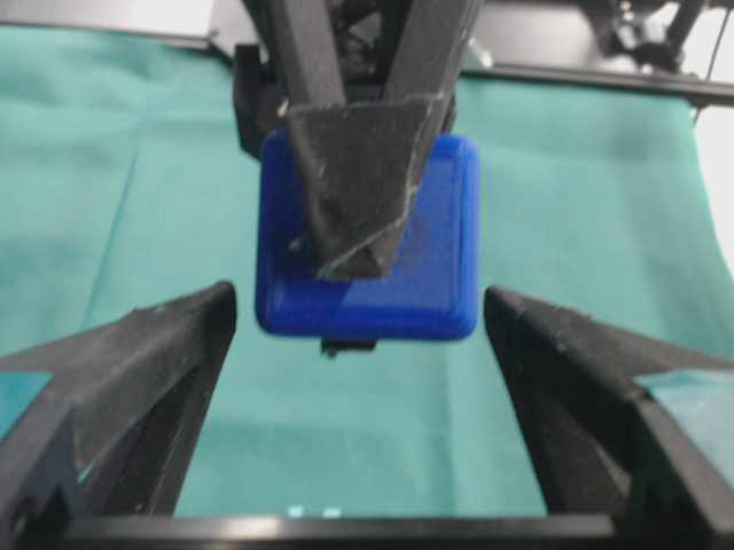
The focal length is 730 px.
Which has the larger depth value, the point at column 297, row 435 or the point at column 117, row 138?
A) the point at column 117, row 138 B) the point at column 297, row 435
-> A
Quick one: depth of the point at column 247, row 303?
A) 2.268 m B) 0.490 m C) 1.054 m D) 0.228 m
-> B
Camera-to-point at column 111, row 102 range?
A) 0.331 m B) 0.103 m C) 0.185 m D) 0.593 m
-> D
How far off is the point at column 338, row 463 from whoever took this picture?
A) 0.429 m B) 0.672 m
-> A
